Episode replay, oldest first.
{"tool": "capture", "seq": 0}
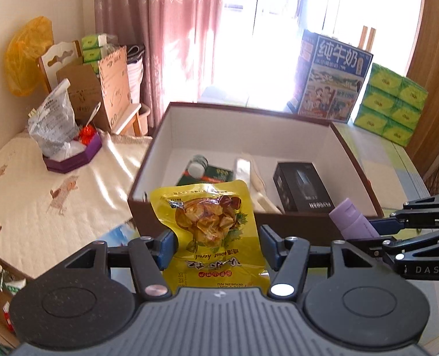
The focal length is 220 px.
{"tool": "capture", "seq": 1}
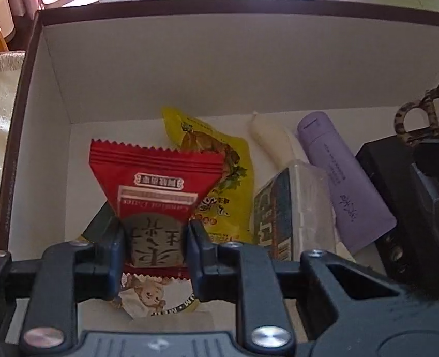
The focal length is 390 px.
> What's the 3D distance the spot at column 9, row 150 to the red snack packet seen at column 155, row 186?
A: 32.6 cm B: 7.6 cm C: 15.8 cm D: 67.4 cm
B
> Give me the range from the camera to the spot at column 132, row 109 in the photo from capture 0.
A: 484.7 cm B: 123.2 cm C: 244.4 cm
B
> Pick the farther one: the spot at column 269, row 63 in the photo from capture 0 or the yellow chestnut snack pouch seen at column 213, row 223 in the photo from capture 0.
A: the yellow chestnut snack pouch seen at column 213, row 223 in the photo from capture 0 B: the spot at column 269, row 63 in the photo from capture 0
B
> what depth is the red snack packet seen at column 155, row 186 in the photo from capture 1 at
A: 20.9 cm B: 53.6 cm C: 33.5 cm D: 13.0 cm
D
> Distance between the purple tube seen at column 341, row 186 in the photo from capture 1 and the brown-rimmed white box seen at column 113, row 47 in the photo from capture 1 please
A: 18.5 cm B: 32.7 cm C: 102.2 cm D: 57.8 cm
A
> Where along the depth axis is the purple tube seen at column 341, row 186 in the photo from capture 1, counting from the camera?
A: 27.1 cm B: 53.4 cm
A
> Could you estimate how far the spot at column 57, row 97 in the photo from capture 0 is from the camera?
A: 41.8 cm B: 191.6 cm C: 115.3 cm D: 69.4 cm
D
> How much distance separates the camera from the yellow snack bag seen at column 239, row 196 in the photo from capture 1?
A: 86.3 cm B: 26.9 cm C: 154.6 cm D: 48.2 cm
B
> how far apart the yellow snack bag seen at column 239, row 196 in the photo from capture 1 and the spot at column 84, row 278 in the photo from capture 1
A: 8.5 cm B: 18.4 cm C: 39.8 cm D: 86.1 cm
B
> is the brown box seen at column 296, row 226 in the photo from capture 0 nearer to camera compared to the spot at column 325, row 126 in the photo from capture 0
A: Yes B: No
A
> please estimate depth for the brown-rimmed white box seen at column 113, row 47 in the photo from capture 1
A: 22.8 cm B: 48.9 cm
A
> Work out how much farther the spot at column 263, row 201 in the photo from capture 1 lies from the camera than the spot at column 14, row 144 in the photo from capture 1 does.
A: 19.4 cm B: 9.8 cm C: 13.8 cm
B
